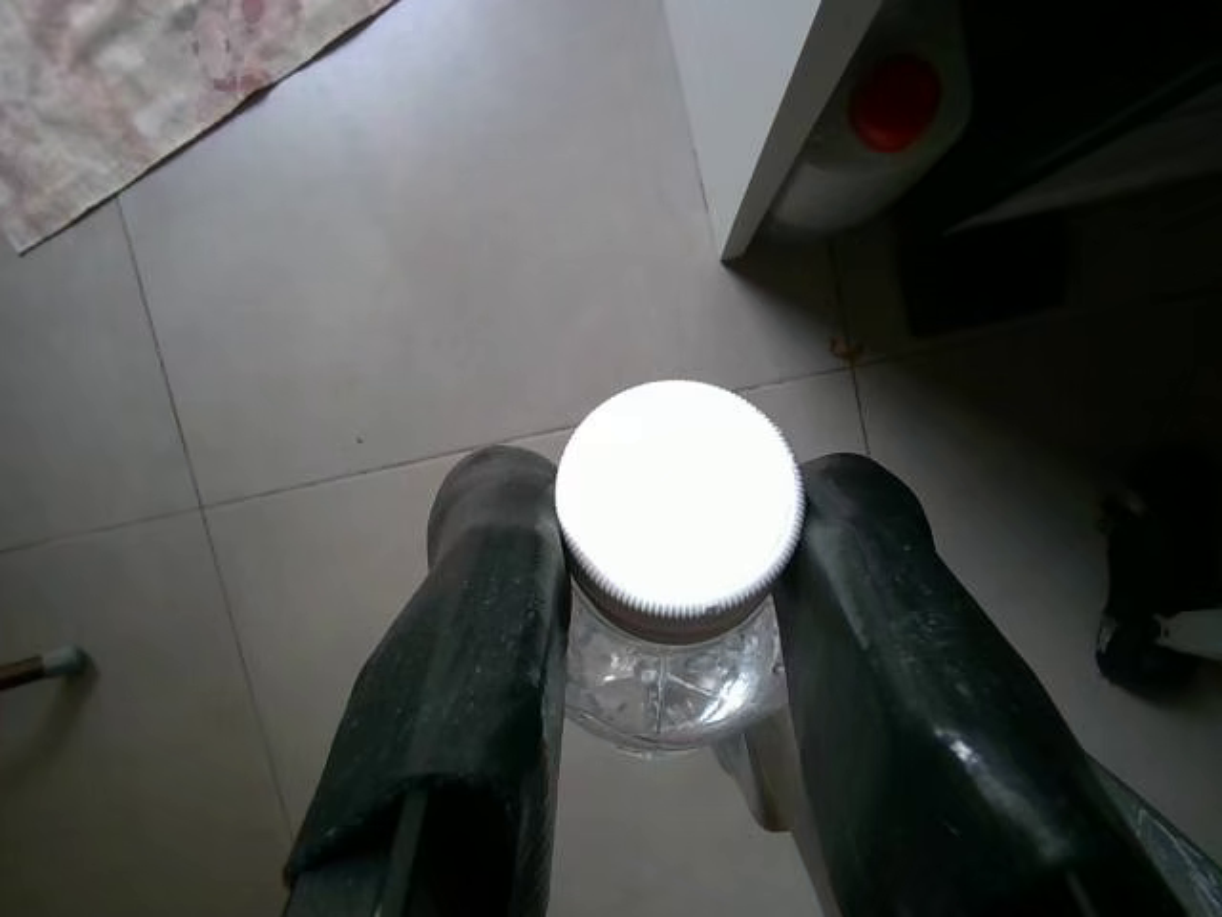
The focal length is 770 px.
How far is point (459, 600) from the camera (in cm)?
6.7
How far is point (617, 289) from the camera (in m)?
0.62
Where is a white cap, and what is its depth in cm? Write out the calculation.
Location: (680, 505)
Opposite edges: (566, 541), (798, 477)
Span in pixels = sqrt((798 - 566)^2 + (541 - 477)^2) = 241 px
True span: about 2.6 cm
Distance = focal length * true span / span in pixels = 770 * 2.6 / 241 = 8.3 cm
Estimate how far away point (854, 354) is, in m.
0.61
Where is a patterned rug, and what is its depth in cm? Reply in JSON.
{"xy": [107, 81], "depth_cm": 65.3}
